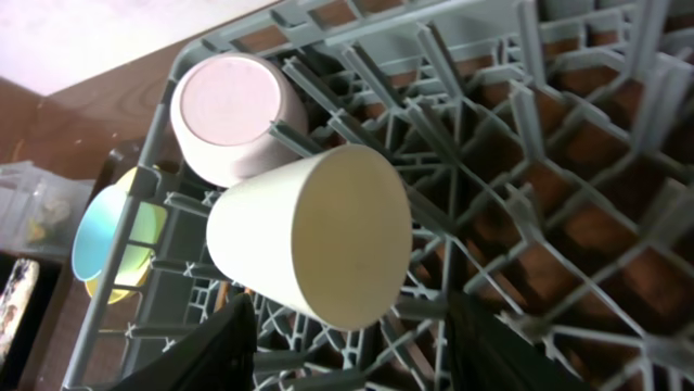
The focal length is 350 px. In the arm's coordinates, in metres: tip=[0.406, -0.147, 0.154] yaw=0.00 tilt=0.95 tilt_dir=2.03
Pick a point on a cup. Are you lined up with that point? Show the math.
Cup: pixel (309, 224)
Going straight down, the gripper lands at: (473, 331)
Offset right in the image ≈ -0.020 m
Offset up in the image ≈ 0.033 m
Image right, in the arm's axes = (cos(yaw), sin(yaw)) = (cos(0.00), sin(0.00)) = (1.000, 0.000)
Image up, in the arm's axes = (-sin(yaw), cos(yaw)) = (0.000, 1.000)
Move = offset right * image right + offset up * image up = -0.020 * (1.000, 0.000) + 0.033 * (0.000, 1.000) = (-0.020, 0.033) m
Target = tip + move = (0.406, -0.147) + (-0.020, 0.033) = (0.386, -0.114) m
Length of the move = sqrt((-0.020)^2 + 0.033^2) = 0.039 m
Lined up (within 0.02 m)? 0.039 >= 0.02, so no
